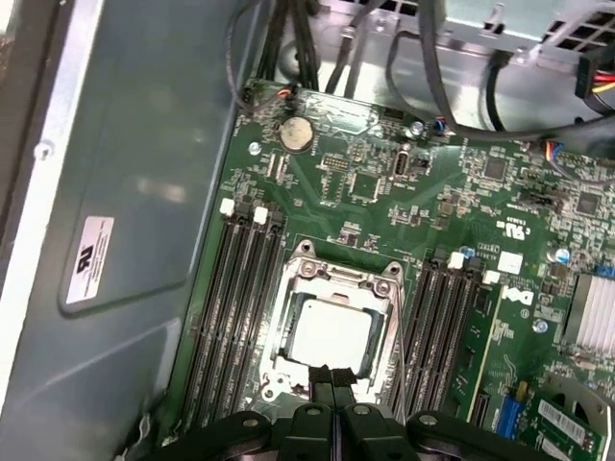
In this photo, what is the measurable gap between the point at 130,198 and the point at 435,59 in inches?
5.70

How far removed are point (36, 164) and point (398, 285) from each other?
0.187 meters

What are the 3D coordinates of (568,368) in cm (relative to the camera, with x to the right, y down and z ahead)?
(15.6, 8.0, 22.5)

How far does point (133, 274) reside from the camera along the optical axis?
0.164 meters

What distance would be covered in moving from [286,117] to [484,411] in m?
0.210

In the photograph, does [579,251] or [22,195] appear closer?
[22,195]

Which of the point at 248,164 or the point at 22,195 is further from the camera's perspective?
the point at 248,164

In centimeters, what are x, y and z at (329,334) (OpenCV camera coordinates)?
(1.3, 5.9, 22.6)

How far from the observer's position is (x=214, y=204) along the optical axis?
0.787ft

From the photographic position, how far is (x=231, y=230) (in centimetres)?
23.4

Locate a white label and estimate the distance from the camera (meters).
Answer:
(89, 257), 0.130 meters

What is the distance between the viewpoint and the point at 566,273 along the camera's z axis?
0.732ft

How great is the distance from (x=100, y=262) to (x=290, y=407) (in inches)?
5.97

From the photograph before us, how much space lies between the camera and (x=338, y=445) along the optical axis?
0.108 metres

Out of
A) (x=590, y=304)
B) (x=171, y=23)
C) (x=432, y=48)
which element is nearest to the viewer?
(x=171, y=23)

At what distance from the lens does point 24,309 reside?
3.62 inches

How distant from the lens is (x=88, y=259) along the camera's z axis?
0.425 ft

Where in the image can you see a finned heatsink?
[595,312]

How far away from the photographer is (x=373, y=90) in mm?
248
